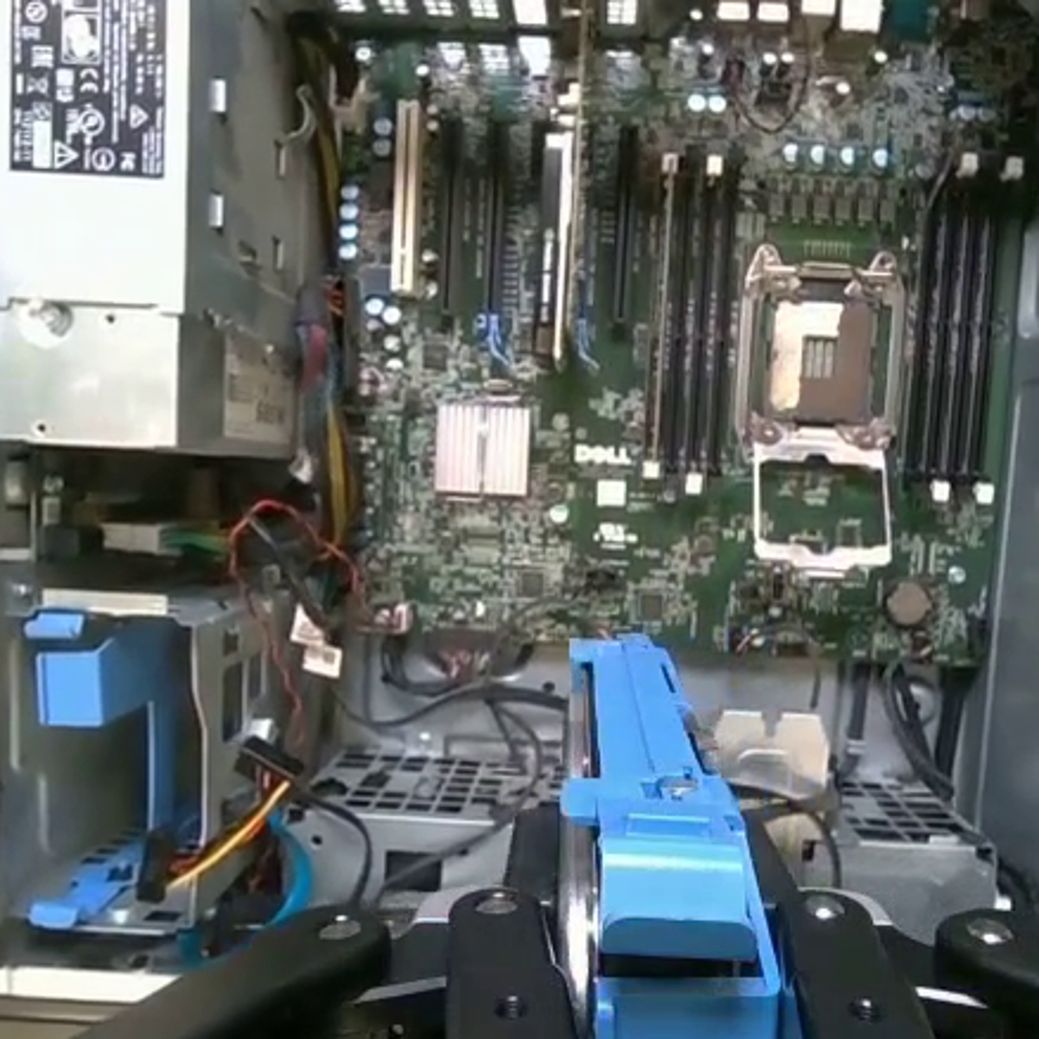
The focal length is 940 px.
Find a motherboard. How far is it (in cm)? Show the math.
Pixel: (681, 278)
Endpoints: (361, 315), (1008, 339)
Span in the image = √((1008 - 361)² + (339 - 315)²) = 647 px
True span ≈ 30.4 cm
Depth = focal length × true span / span in the image = 940 × 30.4 / 647 = 44.2 cm
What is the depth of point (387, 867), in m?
0.386
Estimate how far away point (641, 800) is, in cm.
12.8
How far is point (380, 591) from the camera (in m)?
0.456
